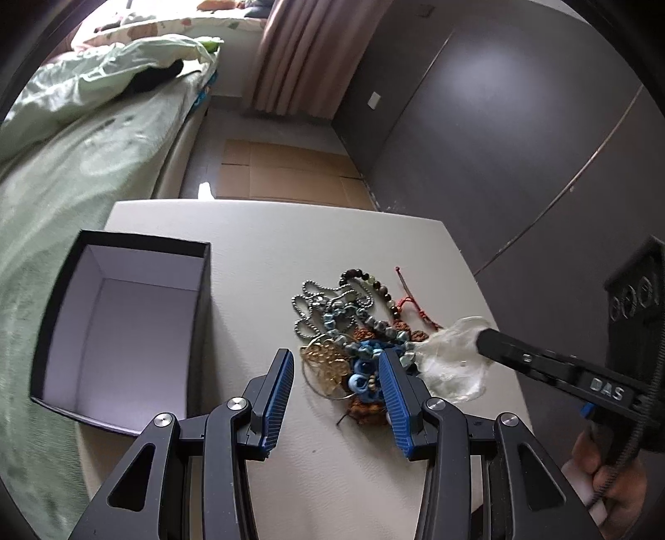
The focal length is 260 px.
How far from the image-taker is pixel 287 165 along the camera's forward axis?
3.481 feet

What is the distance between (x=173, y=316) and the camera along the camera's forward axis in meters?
0.160

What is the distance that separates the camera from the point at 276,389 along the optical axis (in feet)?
0.282

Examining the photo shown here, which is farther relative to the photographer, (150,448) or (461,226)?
(461,226)

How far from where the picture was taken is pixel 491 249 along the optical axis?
0.612 meters

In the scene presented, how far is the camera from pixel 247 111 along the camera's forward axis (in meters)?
1.249

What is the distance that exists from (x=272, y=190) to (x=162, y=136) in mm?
625

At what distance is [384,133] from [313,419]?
3.895ft

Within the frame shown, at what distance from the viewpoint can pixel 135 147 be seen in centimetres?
25.0

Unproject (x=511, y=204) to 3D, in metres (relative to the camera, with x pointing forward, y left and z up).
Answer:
(0.536, -0.473, 0.227)

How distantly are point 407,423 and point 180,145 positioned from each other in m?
0.778

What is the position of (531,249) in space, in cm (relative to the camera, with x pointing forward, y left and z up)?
(49.6, -49.5, 9.8)

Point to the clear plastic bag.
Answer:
(451, 362)

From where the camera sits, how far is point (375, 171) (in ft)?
3.591

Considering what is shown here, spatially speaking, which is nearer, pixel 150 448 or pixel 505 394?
pixel 150 448

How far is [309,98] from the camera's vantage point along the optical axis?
1242mm

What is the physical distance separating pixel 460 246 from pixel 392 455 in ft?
2.284

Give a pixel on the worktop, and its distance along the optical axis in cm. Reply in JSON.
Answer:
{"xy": [258, 266], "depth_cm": 21.4}

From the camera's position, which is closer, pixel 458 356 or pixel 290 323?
pixel 458 356
